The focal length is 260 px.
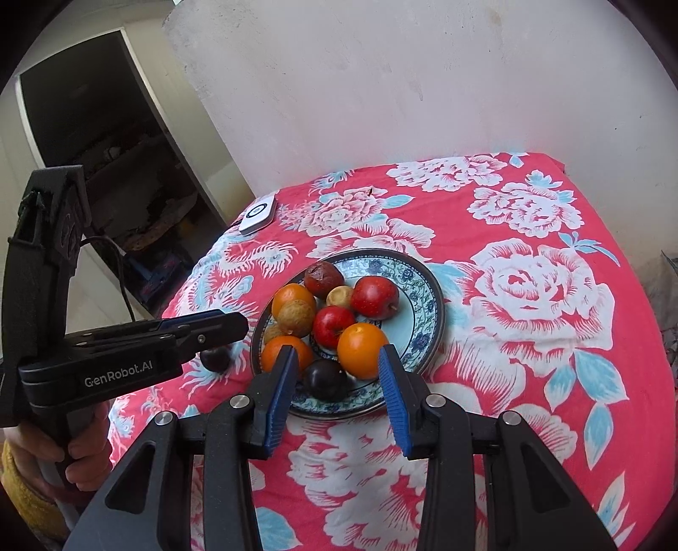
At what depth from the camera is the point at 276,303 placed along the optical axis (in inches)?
7.81

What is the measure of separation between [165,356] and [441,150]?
419mm

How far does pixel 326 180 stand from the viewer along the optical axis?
16.77 inches

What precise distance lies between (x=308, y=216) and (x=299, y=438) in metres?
0.285

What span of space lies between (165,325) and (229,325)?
4.7cm

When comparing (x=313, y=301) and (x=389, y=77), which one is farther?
(x=389, y=77)

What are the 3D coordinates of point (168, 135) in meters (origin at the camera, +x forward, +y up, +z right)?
(1.077, 0.864, -0.989)

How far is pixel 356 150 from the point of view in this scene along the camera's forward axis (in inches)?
15.35

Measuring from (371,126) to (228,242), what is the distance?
302 mm

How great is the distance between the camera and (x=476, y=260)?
193mm

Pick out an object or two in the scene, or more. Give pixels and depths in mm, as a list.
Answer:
- dark plum (215, 358): 201 mm

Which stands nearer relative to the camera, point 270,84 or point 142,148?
point 270,84

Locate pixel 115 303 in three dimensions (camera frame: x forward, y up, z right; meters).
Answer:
(0.860, -0.082, -1.023)

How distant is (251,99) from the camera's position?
35.5 cm

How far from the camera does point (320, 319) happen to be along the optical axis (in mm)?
168

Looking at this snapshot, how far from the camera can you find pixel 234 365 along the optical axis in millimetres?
210

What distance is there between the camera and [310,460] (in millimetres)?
131
